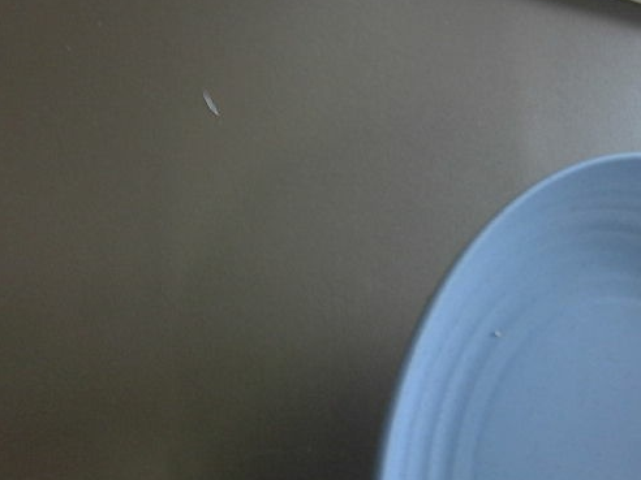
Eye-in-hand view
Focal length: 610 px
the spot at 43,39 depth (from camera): 8.3in.
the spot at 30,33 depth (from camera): 8.2in.
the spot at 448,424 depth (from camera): 7.1in.
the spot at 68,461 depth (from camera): 7.1in.
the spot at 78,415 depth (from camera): 7.3in.
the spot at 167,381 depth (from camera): 7.7in.
